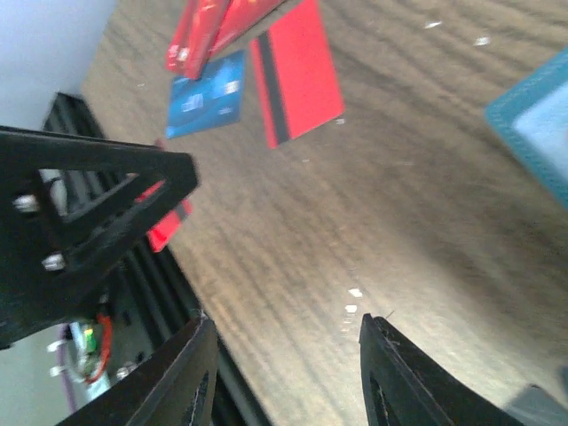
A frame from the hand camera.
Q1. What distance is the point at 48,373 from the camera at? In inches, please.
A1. 14.7in

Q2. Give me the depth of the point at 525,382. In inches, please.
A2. 5.1in

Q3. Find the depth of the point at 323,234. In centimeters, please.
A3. 19.0cm

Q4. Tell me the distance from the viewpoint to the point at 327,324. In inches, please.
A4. 7.2in

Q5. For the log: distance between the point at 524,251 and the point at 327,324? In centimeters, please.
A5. 9.6cm

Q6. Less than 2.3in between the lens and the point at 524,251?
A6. No

